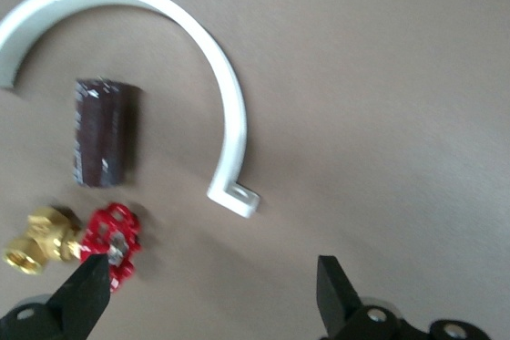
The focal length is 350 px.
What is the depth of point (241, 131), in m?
0.202
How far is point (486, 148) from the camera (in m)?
0.202
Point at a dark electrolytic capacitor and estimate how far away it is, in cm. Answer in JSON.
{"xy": [104, 133], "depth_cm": 20.2}
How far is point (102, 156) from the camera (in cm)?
20.3
